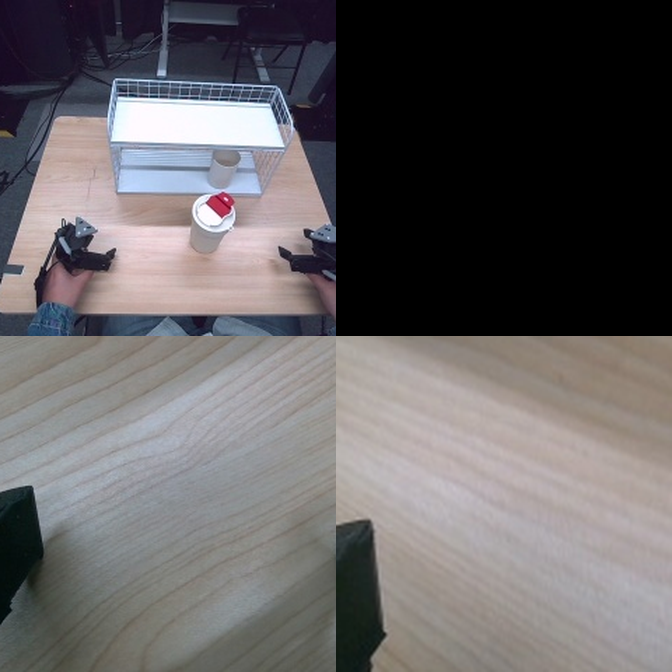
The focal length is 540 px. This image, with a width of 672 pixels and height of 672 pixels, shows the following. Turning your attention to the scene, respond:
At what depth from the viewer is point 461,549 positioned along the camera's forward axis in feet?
0.432

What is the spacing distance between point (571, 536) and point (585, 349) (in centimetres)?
6.7

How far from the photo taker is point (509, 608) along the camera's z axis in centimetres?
12.3

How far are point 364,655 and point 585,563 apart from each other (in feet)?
0.197

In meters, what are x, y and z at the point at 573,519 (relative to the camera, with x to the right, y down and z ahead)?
(0.018, 0.004, 0.135)

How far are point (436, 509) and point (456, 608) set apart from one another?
0.027 meters

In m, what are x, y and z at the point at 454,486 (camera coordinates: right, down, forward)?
(-0.012, -0.004, 0.142)

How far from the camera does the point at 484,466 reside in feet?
0.475

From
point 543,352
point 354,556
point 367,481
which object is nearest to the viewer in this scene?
point 354,556

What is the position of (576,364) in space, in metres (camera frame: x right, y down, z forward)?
(0.022, -0.043, 0.164)

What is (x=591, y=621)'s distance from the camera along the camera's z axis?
0.120 m

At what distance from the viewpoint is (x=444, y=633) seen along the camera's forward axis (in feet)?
0.395

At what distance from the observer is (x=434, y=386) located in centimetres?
16.1

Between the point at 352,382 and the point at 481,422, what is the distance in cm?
4.1

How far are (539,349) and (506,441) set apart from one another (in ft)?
0.125

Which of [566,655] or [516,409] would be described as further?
[516,409]

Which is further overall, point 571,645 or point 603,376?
point 603,376

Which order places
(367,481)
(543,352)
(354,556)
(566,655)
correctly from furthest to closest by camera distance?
1. (543,352)
2. (367,481)
3. (566,655)
4. (354,556)

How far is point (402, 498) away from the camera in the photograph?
14.0 centimetres

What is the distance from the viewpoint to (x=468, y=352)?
0.554 ft

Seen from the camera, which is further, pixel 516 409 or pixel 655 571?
pixel 516 409

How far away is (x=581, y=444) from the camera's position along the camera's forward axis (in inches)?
5.81

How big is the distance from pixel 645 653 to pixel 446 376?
97 millimetres
